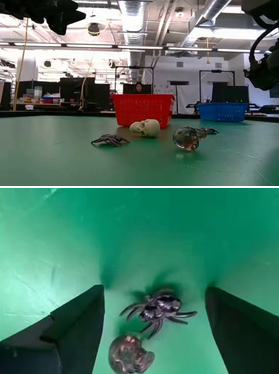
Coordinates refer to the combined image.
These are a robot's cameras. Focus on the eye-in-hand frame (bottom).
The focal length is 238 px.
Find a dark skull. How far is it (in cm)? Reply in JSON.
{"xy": [131, 354], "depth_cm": 10.8}
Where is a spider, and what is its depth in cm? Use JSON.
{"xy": [157, 309], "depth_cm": 10.5}
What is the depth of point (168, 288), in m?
0.104
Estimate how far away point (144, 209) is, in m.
0.089
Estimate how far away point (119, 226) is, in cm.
9.4
